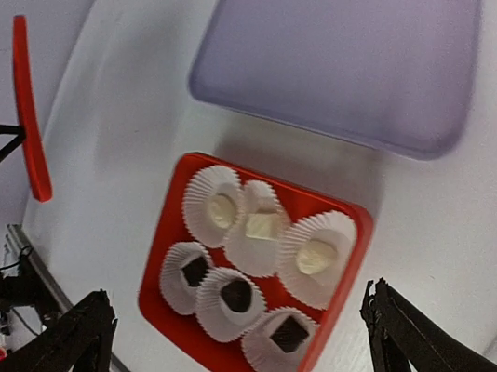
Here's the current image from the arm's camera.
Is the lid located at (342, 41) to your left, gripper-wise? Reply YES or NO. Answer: NO
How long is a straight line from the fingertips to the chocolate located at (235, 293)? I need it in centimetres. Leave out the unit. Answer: 21.7
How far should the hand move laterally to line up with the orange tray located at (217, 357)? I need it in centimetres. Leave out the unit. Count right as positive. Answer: -2.1
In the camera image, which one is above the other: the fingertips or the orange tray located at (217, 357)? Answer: the fingertips
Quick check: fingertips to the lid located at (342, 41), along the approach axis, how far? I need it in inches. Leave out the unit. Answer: 9.8
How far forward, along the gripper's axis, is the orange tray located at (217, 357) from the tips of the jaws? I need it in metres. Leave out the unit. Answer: 0.085
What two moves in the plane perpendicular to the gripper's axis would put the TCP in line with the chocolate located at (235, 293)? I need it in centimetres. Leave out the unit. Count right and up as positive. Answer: -0.2, -16.7
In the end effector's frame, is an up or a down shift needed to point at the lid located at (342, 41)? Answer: up
